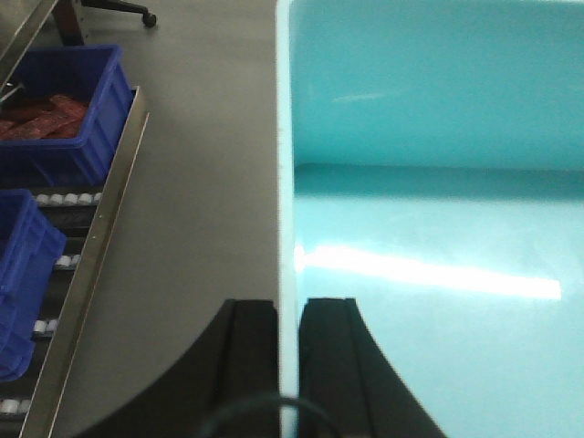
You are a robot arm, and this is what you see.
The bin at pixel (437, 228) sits 23 cm from the camera.
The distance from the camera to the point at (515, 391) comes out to 20 cm.
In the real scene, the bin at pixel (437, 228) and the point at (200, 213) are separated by 87 cm, point to point.
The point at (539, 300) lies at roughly 22 cm from the camera.
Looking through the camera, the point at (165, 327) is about 99 cm away.
